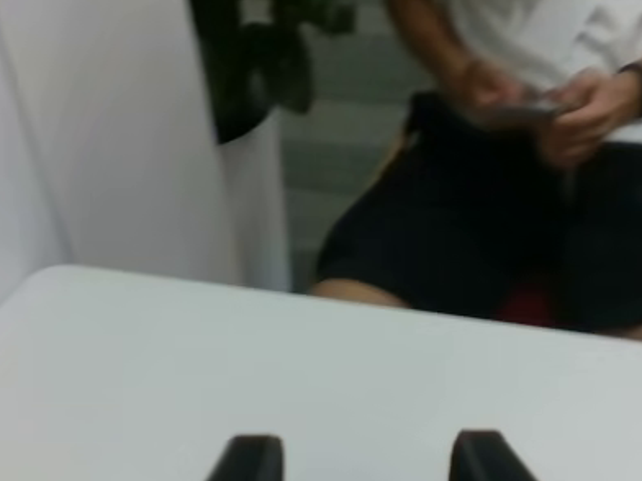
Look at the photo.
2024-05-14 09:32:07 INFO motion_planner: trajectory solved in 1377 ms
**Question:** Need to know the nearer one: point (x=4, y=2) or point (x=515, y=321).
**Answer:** point (x=4, y=2)

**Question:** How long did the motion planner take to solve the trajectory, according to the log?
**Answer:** The trajectory was solved in 1377 ms.

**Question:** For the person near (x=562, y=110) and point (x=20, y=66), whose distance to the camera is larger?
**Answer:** the person near (x=562, y=110)

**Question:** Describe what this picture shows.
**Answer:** A blurry view over a white surface with two dark gripper tips at the bottom edge, and beyond it a seated person in a light top and dark shorts holding something in their hands.

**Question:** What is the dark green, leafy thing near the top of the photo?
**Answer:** It looks like a plant.

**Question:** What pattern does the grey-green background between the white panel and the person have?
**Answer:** Broad horizontal stripes

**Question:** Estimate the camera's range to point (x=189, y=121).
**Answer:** 44.5 inches

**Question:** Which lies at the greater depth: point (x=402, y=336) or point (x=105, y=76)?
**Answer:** point (x=105, y=76)

